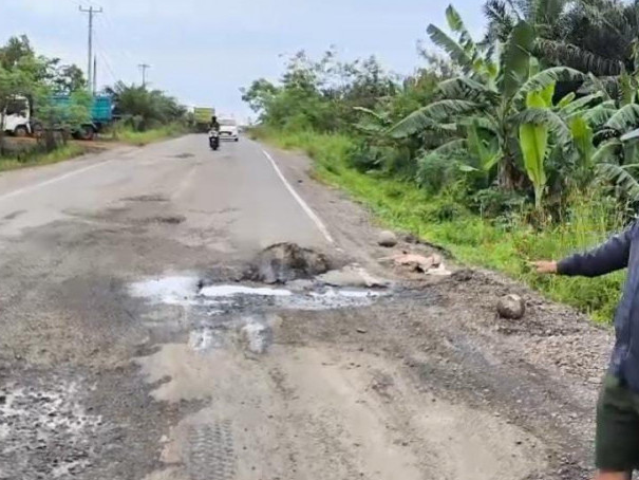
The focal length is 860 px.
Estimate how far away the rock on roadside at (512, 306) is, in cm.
769.1
